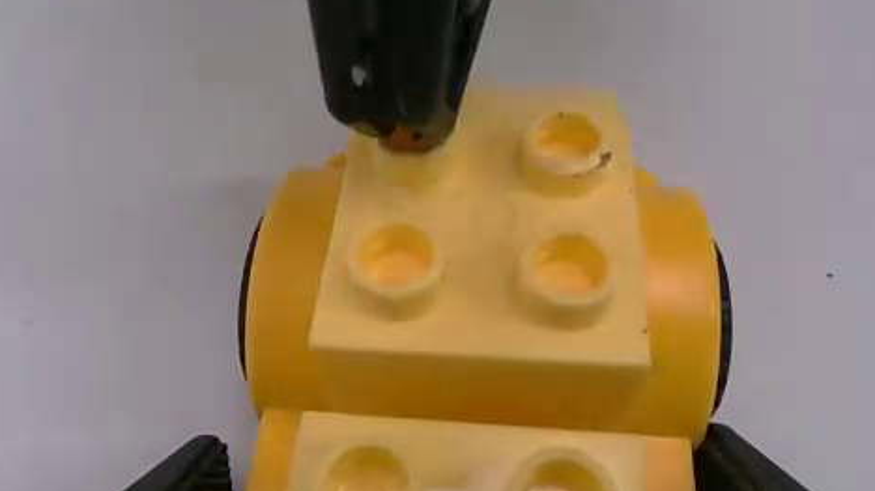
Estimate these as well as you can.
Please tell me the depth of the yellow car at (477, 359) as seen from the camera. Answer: That's 3 inches.
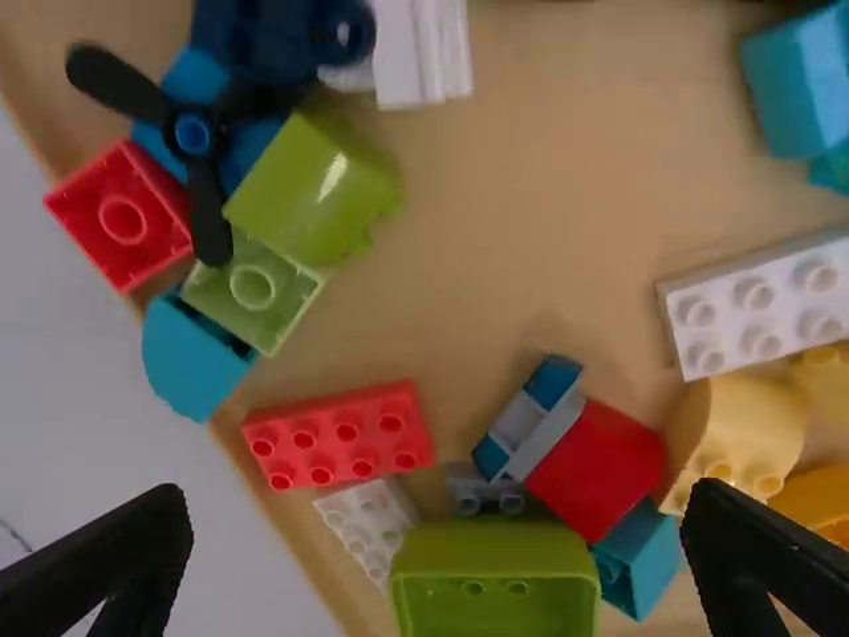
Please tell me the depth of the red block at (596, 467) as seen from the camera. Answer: That's 6 inches.
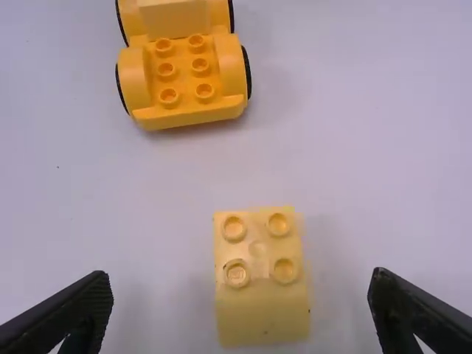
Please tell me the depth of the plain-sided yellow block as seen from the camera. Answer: That's 5 inches.
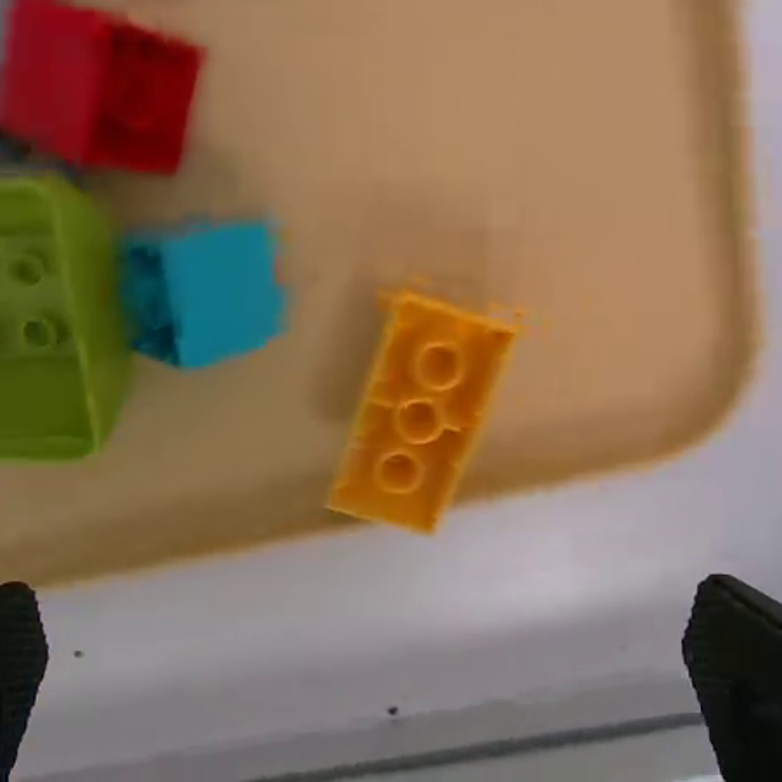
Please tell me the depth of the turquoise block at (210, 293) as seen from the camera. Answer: That's 7 inches.
